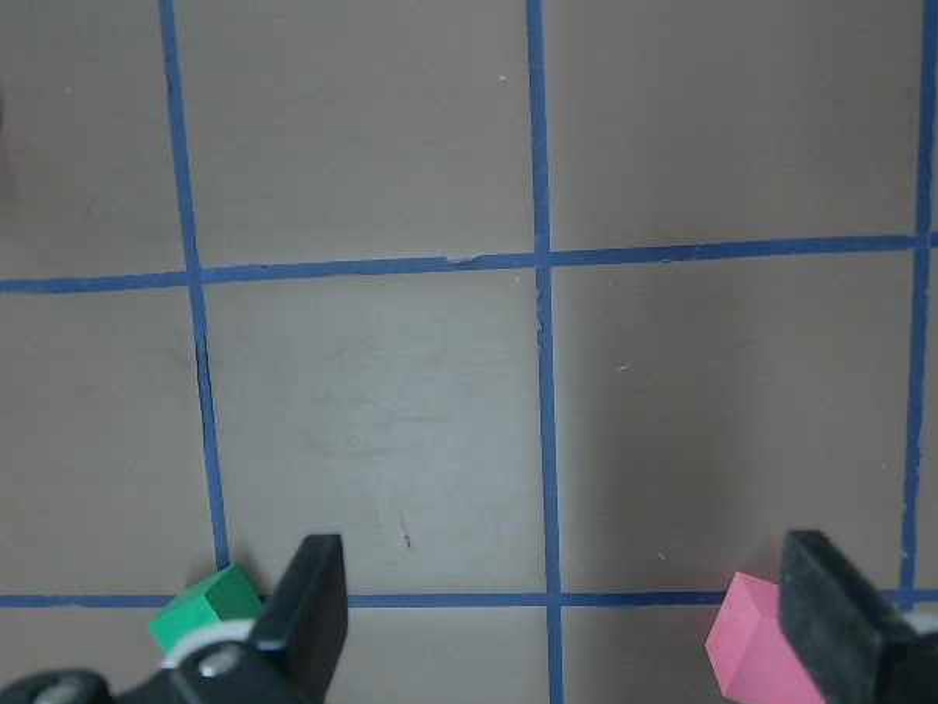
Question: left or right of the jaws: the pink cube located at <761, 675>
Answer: Hmm, right.

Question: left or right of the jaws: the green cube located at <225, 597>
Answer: Hmm, left.

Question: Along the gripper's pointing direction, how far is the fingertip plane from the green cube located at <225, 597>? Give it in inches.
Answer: I'd say 12.1 inches.

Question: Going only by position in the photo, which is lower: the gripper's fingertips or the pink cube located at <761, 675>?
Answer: In the photo, the pink cube located at <761, 675> appears lower than the gripper's fingertips.

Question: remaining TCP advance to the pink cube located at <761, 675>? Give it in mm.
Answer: I'd say 253 millimetres.

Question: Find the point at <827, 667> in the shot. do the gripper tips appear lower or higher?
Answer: The gripper tips are higher in the shot.

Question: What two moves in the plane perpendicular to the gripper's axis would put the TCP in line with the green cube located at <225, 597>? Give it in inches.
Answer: You'd move 8.5 inches left and 7.3 inches down.

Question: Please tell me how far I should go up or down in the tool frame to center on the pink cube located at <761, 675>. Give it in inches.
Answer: You'd move 8.0 inches down.

